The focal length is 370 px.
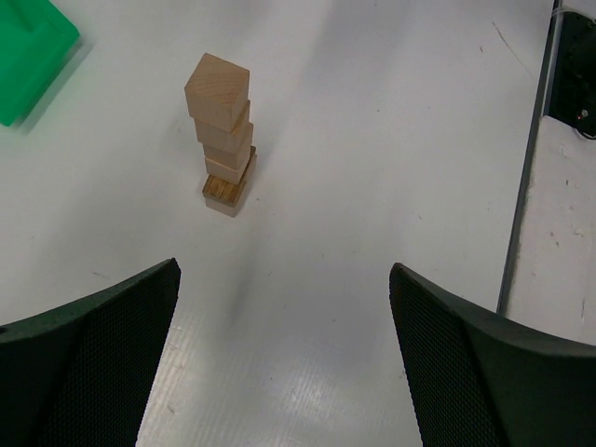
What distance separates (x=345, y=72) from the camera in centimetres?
43.7

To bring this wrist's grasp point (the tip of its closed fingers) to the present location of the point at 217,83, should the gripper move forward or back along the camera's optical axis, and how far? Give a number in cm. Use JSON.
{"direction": "forward", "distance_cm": 6.6}

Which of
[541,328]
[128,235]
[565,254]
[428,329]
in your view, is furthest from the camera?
[565,254]

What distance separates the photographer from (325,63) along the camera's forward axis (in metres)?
0.435

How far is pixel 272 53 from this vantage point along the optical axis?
1.398 feet

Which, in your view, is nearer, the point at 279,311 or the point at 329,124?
the point at 279,311

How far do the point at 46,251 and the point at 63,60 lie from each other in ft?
0.672

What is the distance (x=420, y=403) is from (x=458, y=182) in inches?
14.25

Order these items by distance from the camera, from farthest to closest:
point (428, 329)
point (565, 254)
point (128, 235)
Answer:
point (565, 254) → point (128, 235) → point (428, 329)

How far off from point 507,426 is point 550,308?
407mm

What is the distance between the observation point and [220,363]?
323mm

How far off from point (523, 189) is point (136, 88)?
1.511 feet

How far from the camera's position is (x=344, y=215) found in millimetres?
385

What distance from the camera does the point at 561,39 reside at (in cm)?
50.8

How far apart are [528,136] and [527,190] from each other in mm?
78

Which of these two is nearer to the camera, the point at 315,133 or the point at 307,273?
the point at 307,273

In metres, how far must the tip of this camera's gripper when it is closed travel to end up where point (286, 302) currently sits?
0.207

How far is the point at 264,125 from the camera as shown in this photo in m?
0.397

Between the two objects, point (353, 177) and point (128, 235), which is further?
point (353, 177)

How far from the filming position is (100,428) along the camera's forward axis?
0.304ft

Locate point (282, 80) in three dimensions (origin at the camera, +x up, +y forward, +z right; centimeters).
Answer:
(16.7, 41.8, -1.6)

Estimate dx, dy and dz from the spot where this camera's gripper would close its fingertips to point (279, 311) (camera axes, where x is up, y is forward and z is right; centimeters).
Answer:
(-6.3, 19.6, -1.0)

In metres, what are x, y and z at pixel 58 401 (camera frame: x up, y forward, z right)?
(-0.037, 0.076, -0.050)

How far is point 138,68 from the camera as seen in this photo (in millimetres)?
390

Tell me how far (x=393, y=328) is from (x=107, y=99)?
373 millimetres

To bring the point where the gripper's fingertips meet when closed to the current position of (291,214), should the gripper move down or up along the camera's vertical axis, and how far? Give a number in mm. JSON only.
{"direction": "up", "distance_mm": 29}

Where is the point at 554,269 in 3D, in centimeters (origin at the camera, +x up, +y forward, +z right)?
(-5.0, 40.7, 29.1)
